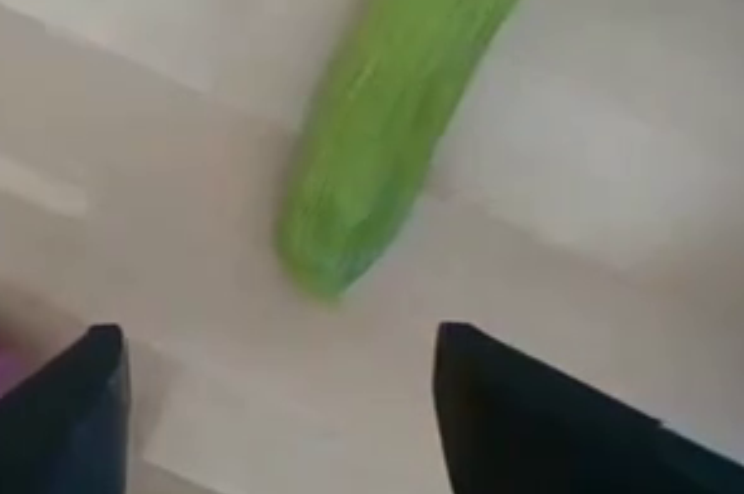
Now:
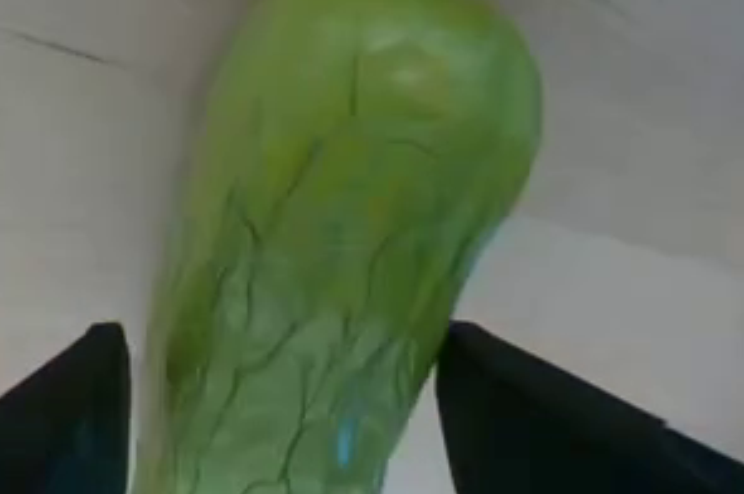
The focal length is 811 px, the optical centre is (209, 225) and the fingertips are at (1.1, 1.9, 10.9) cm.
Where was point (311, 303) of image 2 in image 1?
[404, 45]
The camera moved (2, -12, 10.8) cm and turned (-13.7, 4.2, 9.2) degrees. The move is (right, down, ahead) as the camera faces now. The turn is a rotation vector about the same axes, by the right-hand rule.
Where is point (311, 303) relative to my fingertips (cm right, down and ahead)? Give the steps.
Same point in image 1: (404, 45)
Lens distortion: small
Without the rotation = (404, 45) rotated by (13.7, -4.2, -9.2) degrees = (307, -197)
Disparity in y = -197 - 303 = -500 px
Pixels from centre = -197 - 225 = -422 px
Depth = (focal length · move down - pixels from centre · move ahead) / disparity = (811 · (-12) - (-422) · 10.8) / (-500) = (-9732 - (-4557.6)) / (-500) = -5174.4 / (-500) = 10.3 cm
Right of the camera = (x - centre x) · depth / focal length = (311 - 209) · 10.3 / 811 = 1.3 cm
Down from the camera = (y - centre y) · depth / focal length = (303 - 225) · 10.3 / 811 = 1.0 cm
Offset = (right, down, depth) - fingertips = (1.3, 1.0, 10.3) - (1.1, 1.9, 10.9) = (0.2, -0.9, -0.6) cm
Would closing now pinch that exact spot? maybe
